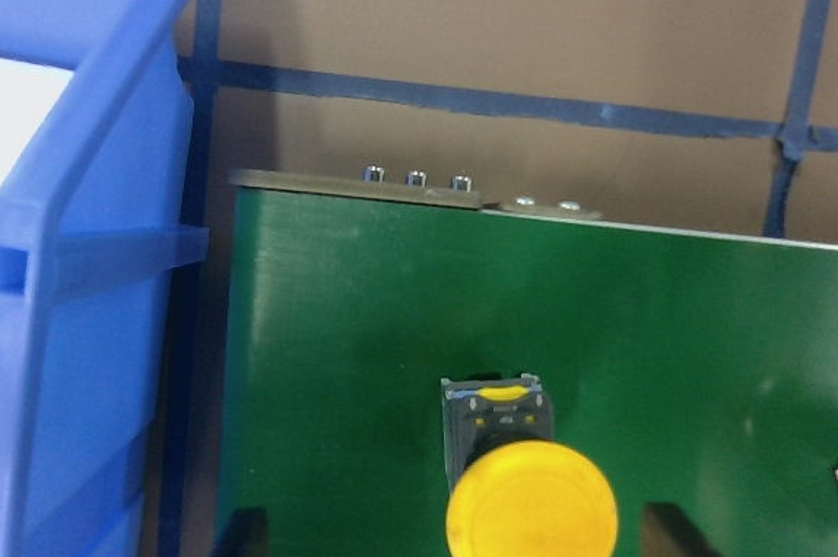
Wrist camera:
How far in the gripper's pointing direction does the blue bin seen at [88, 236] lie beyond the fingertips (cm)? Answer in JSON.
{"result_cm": 2.6}
